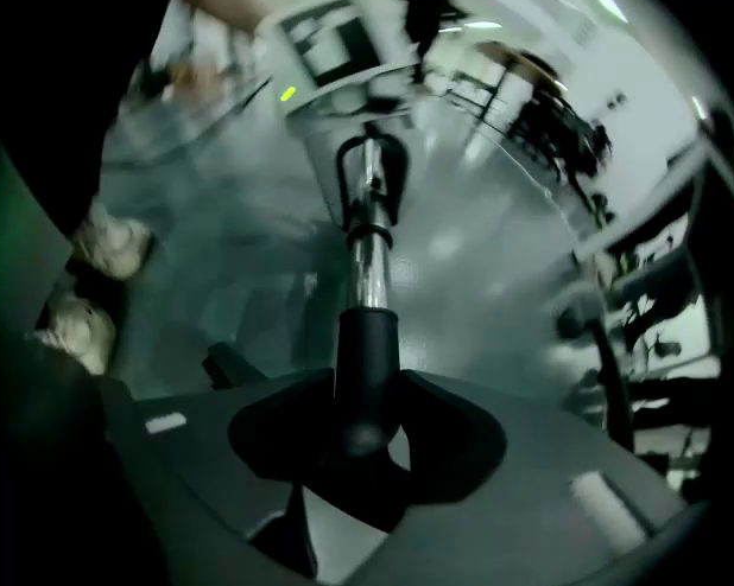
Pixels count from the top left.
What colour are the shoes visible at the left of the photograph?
Off-white

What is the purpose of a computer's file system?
A file system organises how data is stored on and retrieved from a storage device.

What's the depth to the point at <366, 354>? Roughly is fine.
3 inches

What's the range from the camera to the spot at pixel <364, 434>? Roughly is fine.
3 inches

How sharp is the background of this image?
Blurry and lacking fine detail

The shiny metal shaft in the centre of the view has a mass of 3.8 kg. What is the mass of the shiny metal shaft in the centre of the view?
The shiny metal shaft has a mass of 3.8 kg.

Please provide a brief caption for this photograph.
Fisheye view of a metal-and-black shaft indoors

